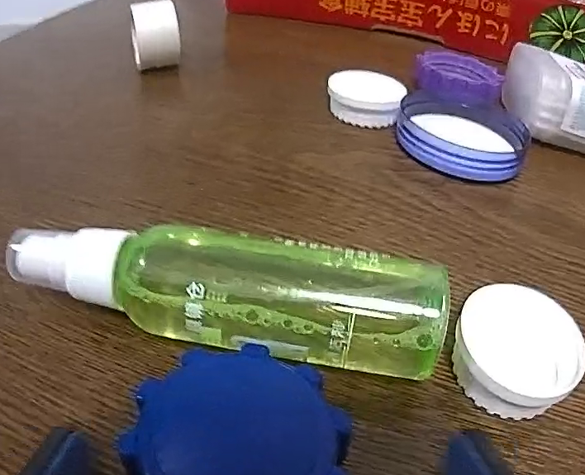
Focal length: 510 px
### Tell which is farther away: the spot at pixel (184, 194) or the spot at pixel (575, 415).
The spot at pixel (184, 194)

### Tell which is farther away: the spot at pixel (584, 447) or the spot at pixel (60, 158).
The spot at pixel (60, 158)

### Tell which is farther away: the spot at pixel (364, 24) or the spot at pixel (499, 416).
The spot at pixel (364, 24)

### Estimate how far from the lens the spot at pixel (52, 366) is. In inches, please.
5.1 inches

